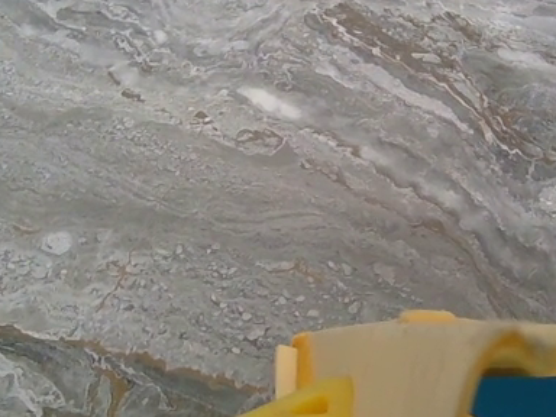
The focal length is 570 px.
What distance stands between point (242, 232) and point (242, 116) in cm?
6.5

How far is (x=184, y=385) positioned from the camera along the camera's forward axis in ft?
0.64

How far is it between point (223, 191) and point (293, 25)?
0.400 ft

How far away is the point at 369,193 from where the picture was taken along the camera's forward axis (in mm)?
249

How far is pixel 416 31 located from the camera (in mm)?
322

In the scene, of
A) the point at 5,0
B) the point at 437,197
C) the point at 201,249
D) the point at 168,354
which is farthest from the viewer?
the point at 5,0

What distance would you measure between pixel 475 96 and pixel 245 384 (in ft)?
0.63

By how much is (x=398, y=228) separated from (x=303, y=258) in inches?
1.75

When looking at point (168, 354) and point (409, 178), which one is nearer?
point (168, 354)

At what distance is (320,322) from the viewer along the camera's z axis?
21.2 cm

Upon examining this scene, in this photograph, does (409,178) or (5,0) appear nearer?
(409,178)

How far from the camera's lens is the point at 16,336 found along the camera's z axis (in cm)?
20.2

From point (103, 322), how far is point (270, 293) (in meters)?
0.06

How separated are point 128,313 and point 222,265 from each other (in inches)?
1.49

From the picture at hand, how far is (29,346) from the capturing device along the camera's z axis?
0.20 m

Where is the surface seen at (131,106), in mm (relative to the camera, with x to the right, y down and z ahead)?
(-67, -47, 269)

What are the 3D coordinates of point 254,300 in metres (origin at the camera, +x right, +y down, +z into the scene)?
(-0.009, 0.034, 0.216)

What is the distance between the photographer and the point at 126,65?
0.933 ft

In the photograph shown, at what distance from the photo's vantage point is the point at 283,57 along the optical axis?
0.30 meters

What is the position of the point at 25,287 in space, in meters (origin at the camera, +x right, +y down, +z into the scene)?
(-0.089, 0.028, 0.213)

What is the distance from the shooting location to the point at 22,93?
0.879 ft

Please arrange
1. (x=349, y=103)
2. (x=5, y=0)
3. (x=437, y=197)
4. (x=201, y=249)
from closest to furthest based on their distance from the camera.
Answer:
1. (x=201, y=249)
2. (x=437, y=197)
3. (x=349, y=103)
4. (x=5, y=0)

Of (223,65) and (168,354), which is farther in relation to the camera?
(223,65)
